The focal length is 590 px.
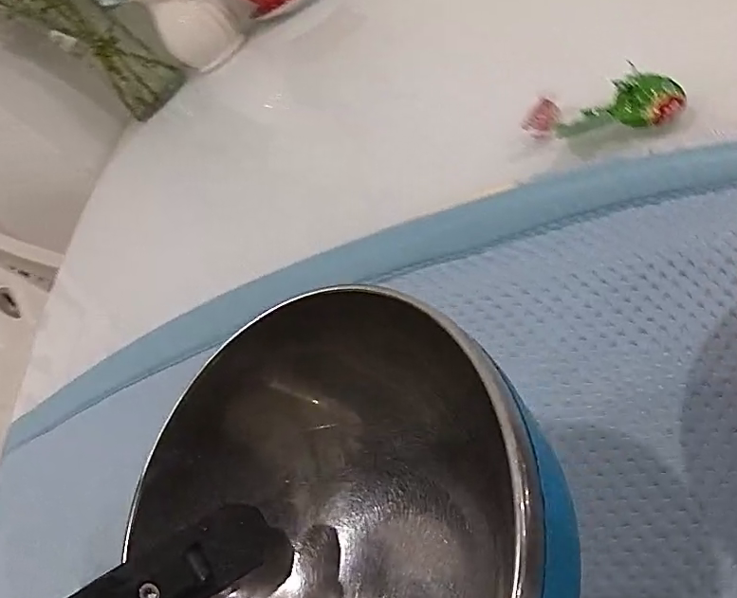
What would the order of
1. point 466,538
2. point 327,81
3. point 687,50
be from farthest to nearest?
point 327,81 > point 687,50 > point 466,538

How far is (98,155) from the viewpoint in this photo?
0.744m

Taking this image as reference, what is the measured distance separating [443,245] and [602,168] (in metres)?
0.074

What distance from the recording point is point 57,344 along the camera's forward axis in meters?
0.503

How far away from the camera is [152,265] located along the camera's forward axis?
443mm

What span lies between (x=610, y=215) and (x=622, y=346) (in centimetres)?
5.7

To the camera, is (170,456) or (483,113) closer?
(170,456)

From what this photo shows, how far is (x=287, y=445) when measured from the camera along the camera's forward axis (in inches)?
6.15

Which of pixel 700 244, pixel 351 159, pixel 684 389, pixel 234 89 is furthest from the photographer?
pixel 234 89

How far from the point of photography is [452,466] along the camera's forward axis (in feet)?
0.449

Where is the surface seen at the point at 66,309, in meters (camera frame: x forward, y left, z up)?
(0.535, 0.301, 0.011)

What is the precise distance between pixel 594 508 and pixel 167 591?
122 millimetres

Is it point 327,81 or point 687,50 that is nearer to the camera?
point 687,50

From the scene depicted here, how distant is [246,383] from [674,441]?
4.90 inches

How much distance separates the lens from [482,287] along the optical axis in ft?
0.735

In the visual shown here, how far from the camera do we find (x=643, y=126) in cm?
24.0

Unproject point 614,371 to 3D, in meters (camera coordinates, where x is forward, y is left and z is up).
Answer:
(0.177, -0.079, -0.021)

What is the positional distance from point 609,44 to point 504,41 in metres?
0.075

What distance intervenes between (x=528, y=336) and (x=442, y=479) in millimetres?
80

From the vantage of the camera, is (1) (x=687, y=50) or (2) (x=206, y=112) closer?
(1) (x=687, y=50)

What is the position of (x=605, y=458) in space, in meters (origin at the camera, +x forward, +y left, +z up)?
(0.162, -0.072, -0.047)

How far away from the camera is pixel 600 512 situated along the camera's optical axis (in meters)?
0.154

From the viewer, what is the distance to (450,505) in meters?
0.136
